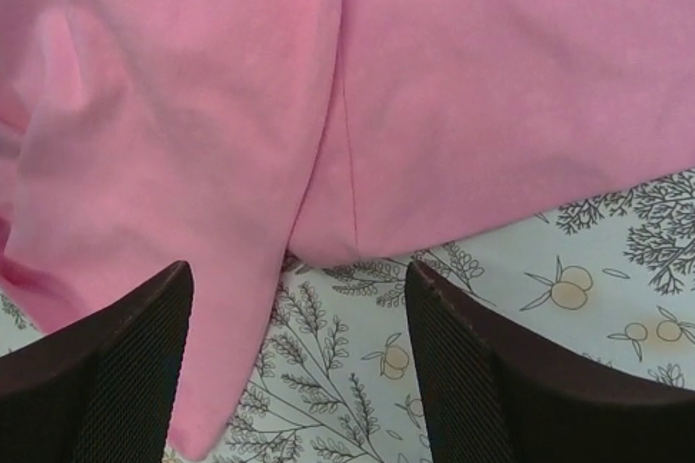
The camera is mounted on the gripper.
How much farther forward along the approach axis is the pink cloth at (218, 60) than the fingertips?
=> About 3.1in.
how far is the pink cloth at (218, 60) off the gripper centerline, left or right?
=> I'd say 1.1in left.
